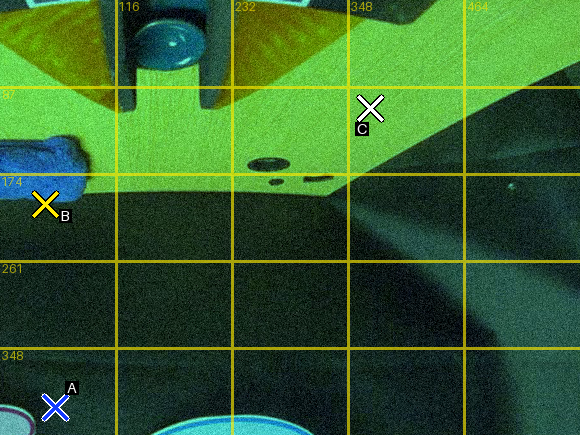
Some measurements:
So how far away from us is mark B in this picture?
Mark B sits about 571 mm away.

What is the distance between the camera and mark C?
385 mm, roughly.

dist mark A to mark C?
That's roughly 554 mm.

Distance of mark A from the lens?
427 mm or so.

